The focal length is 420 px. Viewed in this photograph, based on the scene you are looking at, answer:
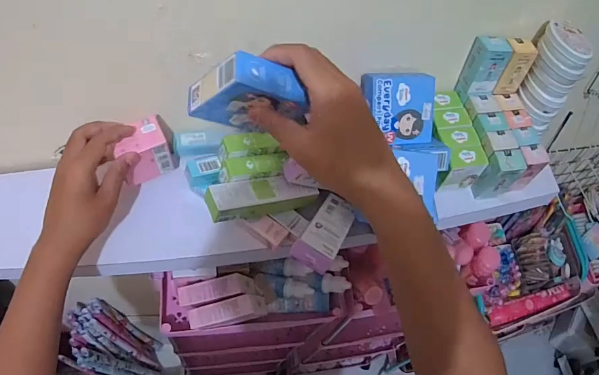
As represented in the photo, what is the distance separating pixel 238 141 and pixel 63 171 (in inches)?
7.73

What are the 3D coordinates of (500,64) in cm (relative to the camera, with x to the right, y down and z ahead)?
(27.4, -15.2, 49.3)

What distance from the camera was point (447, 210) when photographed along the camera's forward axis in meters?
0.559

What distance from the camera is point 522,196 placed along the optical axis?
0.581 metres

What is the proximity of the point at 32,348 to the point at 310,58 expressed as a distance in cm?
34.5

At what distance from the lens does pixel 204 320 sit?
601mm

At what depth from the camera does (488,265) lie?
69.1 cm

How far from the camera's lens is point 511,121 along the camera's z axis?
1.726ft

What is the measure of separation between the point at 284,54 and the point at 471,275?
0.599 m

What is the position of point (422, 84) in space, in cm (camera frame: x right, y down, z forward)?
(15.4, -12.0, 48.5)

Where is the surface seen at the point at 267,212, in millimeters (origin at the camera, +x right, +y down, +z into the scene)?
(-36, 28, 478)

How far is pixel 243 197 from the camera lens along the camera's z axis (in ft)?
1.466

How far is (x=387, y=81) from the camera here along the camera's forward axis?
475 mm

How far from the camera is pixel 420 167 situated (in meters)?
0.464

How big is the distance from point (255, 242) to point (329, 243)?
0.132 metres

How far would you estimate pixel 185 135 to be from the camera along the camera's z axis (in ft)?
1.700
